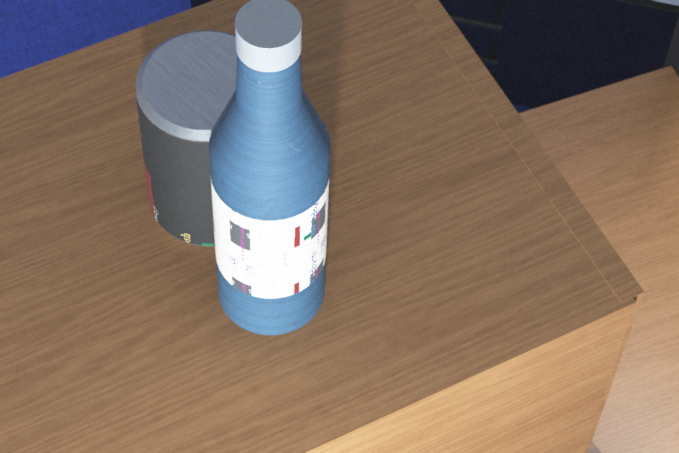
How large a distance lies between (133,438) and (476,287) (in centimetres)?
21.1

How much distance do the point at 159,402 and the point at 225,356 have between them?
0.04 meters

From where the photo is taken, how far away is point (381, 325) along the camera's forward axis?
931 mm

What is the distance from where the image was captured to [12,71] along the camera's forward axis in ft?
8.51

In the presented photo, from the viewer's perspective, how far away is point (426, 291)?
0.94m

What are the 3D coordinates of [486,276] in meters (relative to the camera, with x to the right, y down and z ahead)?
(0.083, 0.028, 0.950)

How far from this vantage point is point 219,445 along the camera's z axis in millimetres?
888

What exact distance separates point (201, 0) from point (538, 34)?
1.689 ft

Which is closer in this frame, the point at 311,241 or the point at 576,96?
the point at 311,241

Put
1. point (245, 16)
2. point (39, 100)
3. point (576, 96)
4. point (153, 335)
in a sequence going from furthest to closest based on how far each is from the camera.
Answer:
point (576, 96) > point (39, 100) > point (153, 335) > point (245, 16)

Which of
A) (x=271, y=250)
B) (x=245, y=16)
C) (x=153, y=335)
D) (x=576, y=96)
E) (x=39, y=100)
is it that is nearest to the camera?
(x=245, y=16)

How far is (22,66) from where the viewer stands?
2.60 m

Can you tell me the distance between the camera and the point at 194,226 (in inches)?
36.80

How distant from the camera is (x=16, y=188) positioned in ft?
3.19

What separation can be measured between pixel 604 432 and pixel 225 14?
25.65 inches

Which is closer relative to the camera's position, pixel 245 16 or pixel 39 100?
pixel 245 16

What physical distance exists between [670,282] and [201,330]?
0.79 m

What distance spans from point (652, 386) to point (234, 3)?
67.5 cm

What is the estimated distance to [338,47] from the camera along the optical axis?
103.9cm

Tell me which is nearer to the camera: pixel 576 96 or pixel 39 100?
pixel 39 100

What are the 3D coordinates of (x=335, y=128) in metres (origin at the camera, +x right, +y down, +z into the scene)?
(-0.002, -0.059, 1.004)

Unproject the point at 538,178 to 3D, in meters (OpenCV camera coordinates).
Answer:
(0.118, -0.029, 0.988)

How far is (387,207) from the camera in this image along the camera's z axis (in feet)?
3.20
